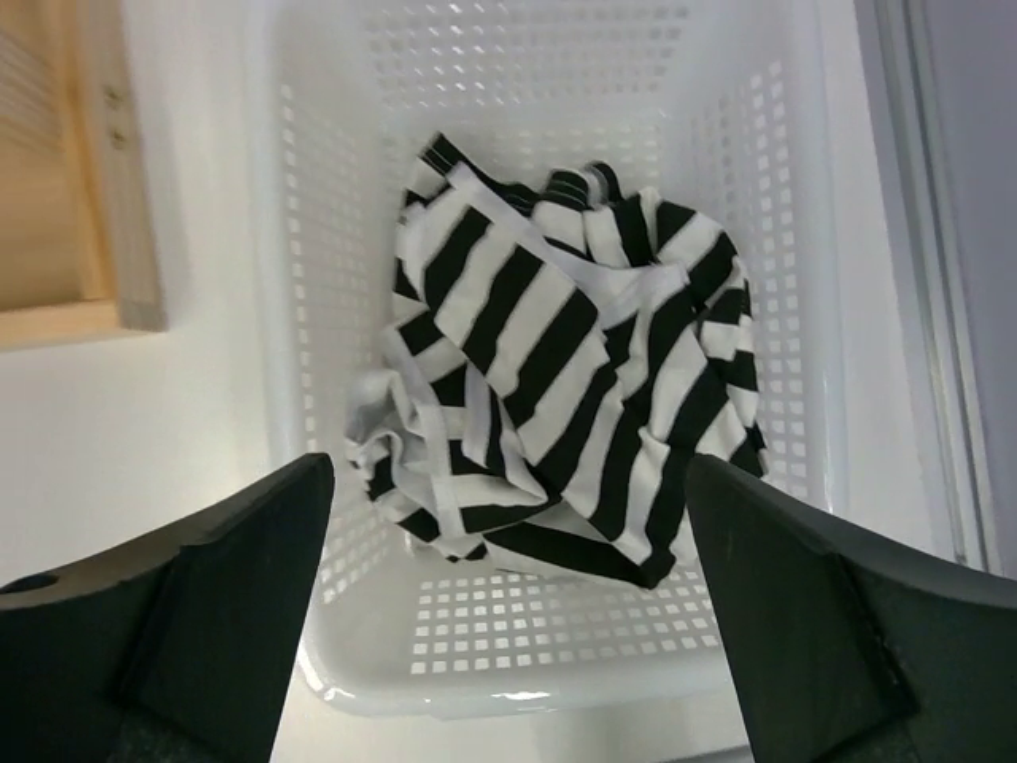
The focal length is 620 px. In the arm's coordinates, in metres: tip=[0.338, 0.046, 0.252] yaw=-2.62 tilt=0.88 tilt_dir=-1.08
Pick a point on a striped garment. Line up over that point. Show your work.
Striped garment: pixel (566, 345)
Spot straight below the gripper: (499, 430)
Gap right in the picture ≈ 0.034 m
Gap up in the picture ≈ 0.044 m
Picture right, in the arm's axes = (cos(yaw), sin(yaw)) = (cos(-2.62), sin(-2.62)) = (-0.867, -0.498)
Picture up, in the arm's axes = (-sin(yaw), cos(yaw)) = (0.498, -0.867)
Move = gap right × picture right + gap up × picture up = 0.034 × (-0.867, -0.498) + 0.044 × (0.498, -0.867) = (-0.008, -0.055) m
New position = tip + move = (0.338, 0.046) + (-0.008, -0.055) = (0.330, -0.009) m
Length of the move = √((-0.008)² + (-0.055)²) = 0.056 m
Already lined up (within 0.02 m)? 0.056 ≥ 0.02, so no
